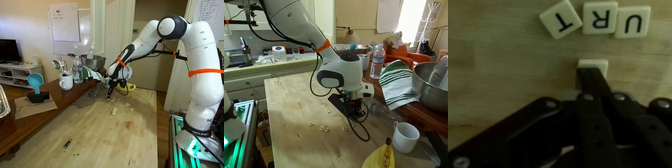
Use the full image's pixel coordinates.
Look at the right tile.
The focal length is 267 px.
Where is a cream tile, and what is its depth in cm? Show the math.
Pixel: (597, 63)
Edges: (578, 63), (608, 69)
Size in the image = √((608 - 578)² + (69 - 63)²) = 31 px
Actual size ≈ 2.1 cm
Distance = focal length × actual size / size in the image = 267 × 2.1 / 31 = 18.1 cm
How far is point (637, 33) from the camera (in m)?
0.15
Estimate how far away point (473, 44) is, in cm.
16.2
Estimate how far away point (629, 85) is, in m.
0.18
